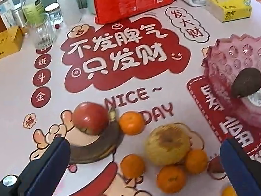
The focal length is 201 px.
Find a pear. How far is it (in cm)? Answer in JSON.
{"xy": [167, 148], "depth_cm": 28.0}
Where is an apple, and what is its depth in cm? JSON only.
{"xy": [89, 121], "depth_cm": 32.4}
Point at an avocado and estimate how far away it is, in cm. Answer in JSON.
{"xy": [246, 82], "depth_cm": 36.7}
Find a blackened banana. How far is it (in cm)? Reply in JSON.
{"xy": [95, 148], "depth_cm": 31.6}
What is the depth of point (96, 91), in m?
0.431
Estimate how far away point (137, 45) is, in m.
0.529
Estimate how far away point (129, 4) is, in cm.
59.0
